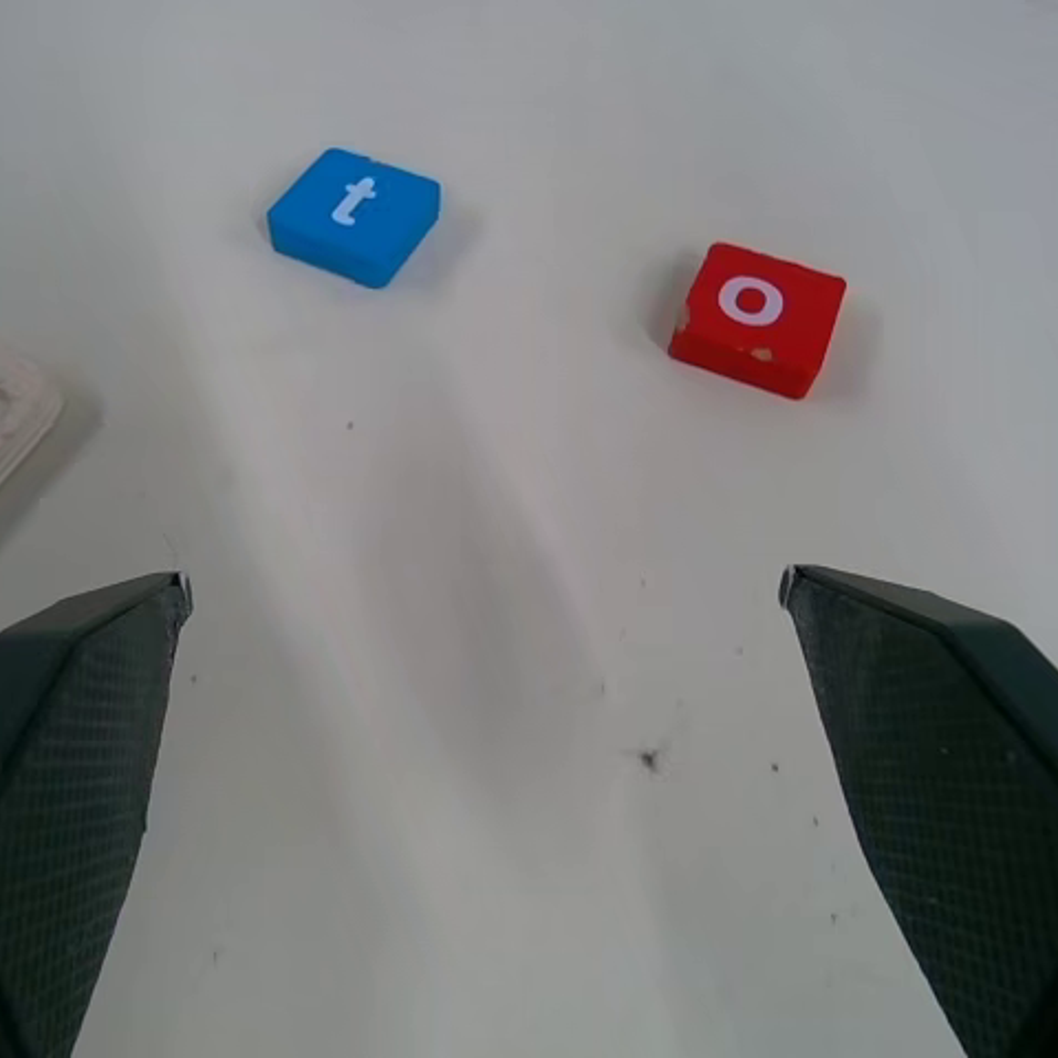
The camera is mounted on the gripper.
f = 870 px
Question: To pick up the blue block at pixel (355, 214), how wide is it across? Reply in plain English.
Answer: I'd put it at 3.4 cm.

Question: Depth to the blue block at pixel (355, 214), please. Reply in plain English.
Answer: I'd estimate 20.7 cm.

